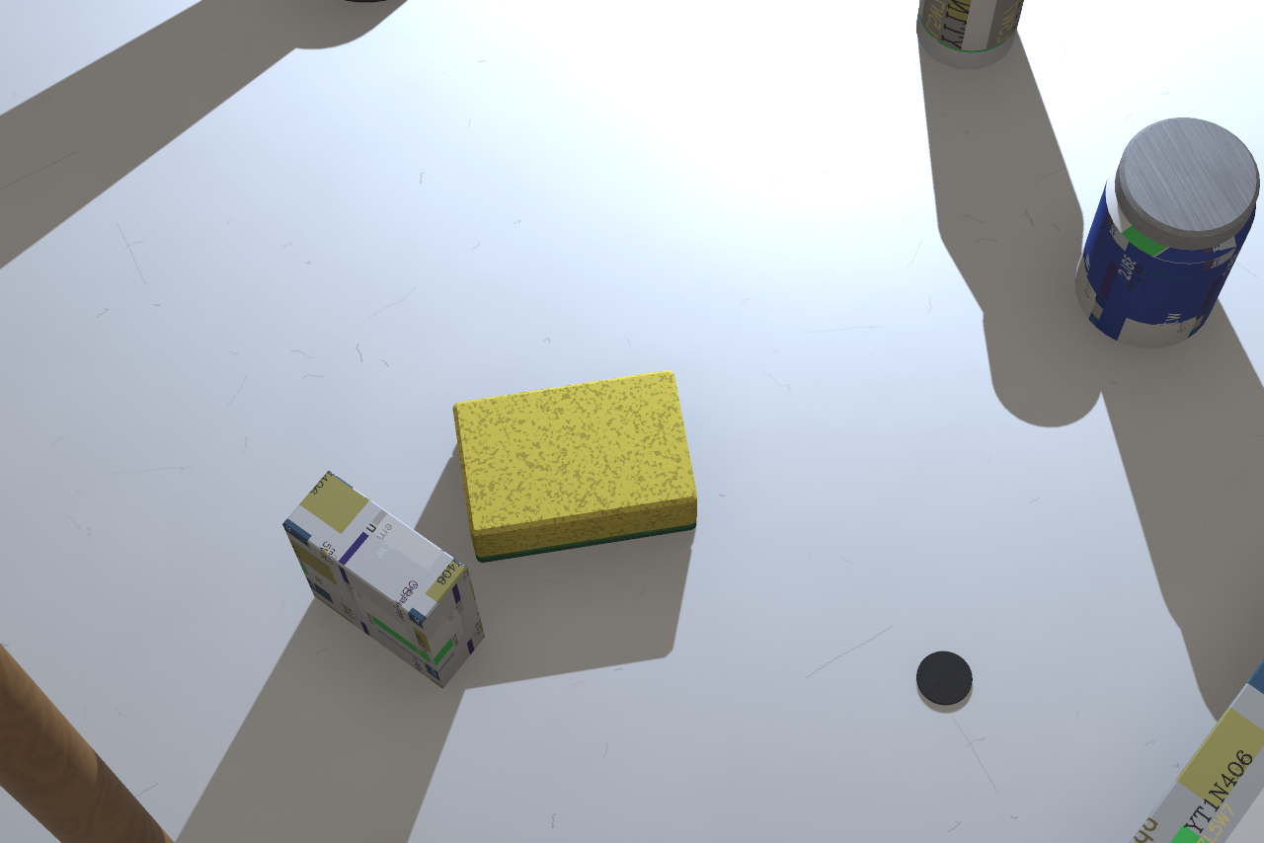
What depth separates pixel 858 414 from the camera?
3.296 ft

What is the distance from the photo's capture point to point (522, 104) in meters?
1.080

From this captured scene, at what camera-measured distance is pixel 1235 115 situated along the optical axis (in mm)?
1068

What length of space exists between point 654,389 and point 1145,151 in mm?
238

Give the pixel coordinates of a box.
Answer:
(386, 578)

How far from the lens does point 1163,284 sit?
95.4 centimetres

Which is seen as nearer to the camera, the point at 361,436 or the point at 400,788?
the point at 400,788

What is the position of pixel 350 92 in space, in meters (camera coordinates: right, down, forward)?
(-0.141, -0.165, 1.085)

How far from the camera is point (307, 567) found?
930 millimetres

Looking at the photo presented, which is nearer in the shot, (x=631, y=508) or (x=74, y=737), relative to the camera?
(x=74, y=737)

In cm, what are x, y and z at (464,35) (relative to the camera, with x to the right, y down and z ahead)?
(-8.5, -19.6, 109.8)

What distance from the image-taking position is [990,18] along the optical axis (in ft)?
3.425

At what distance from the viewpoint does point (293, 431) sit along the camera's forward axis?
100.7 centimetres

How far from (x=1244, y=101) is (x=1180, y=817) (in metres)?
0.379

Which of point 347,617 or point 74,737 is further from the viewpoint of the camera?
point 347,617

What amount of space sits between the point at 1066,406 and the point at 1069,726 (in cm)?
15.3

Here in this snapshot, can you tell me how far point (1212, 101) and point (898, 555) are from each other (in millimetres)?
292

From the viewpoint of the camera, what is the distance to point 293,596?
973 mm

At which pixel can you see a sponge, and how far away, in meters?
[575,466], 0.958 meters
